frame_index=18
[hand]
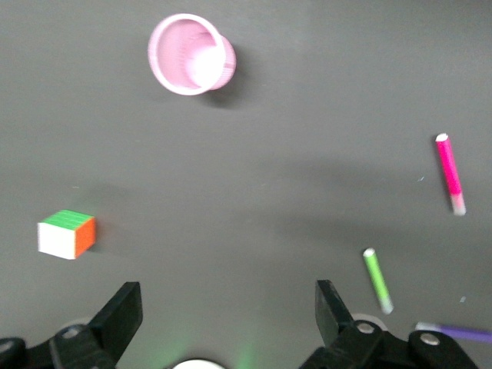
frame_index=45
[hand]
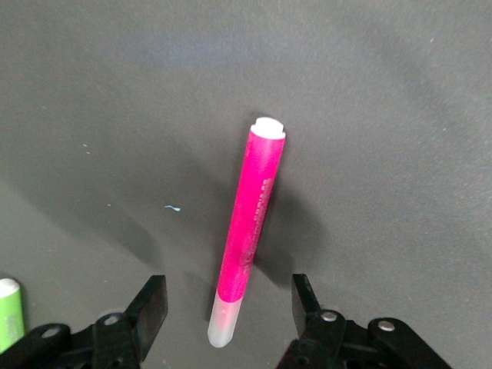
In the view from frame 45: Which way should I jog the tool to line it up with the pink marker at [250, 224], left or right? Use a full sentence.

Relative to the end effector, the pink marker at [250, 224] falls on the right.

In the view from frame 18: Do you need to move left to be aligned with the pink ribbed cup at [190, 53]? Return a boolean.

true

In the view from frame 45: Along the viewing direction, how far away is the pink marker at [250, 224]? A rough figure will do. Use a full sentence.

The pink marker at [250, 224] lies at roughly 139 millimetres from the camera.

